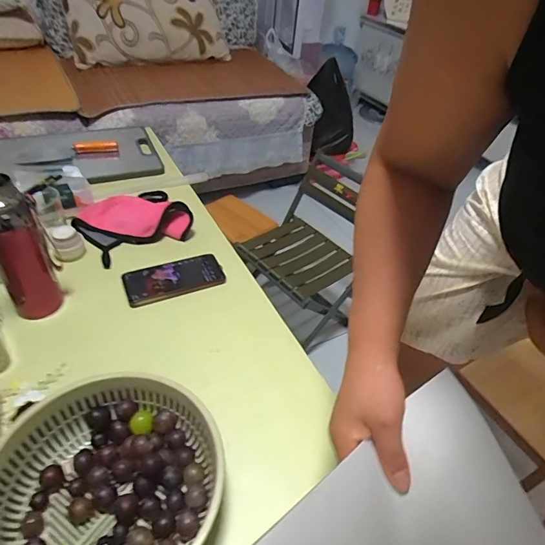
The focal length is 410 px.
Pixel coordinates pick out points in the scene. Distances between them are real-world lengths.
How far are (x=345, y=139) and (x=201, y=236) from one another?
1.368 meters

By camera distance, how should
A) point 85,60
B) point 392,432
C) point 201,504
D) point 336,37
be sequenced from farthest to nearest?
point 336,37 → point 85,60 → point 201,504 → point 392,432

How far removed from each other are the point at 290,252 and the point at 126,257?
21.26 inches

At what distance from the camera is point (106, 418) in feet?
1.561

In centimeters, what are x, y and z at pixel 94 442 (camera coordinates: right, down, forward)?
(-20.6, 19.7, 47.0)

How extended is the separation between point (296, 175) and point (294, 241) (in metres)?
0.819

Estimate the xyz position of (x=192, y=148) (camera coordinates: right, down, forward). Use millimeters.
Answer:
(-299, -459, 1505)

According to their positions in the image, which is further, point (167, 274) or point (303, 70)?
point (303, 70)

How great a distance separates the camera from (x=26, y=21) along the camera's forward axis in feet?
5.530

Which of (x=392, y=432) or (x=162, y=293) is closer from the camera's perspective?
(x=392, y=432)

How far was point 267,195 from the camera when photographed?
194.7 cm

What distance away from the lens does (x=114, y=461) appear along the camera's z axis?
451 millimetres

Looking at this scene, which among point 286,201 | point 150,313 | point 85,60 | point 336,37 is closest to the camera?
point 150,313

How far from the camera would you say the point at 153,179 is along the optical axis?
93.4cm

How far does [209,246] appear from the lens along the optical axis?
767 mm

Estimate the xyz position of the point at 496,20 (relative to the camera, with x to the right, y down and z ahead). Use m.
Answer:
(0.119, -0.134, 0.215)

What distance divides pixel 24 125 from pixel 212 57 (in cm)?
97.9

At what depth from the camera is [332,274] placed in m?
1.101

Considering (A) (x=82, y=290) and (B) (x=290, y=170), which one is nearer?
(A) (x=82, y=290)

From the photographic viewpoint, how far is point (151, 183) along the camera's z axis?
3.034 ft

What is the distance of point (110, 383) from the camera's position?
47.2cm

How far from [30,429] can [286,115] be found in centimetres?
149.5

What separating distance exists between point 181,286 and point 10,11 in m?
1.734
